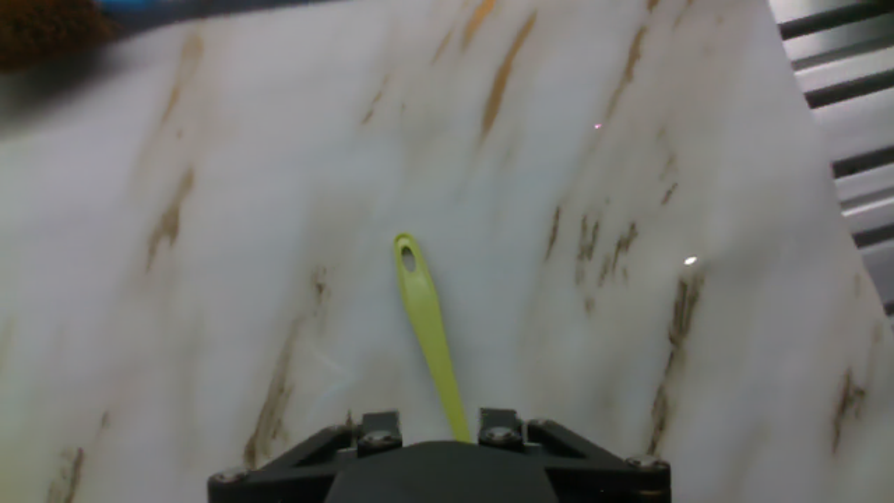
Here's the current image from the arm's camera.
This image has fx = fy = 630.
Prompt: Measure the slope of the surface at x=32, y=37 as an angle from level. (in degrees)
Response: 55

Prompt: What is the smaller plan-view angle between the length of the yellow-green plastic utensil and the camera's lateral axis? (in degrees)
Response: 75

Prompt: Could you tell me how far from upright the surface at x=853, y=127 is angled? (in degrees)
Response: 90

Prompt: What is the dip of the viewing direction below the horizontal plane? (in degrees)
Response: 86

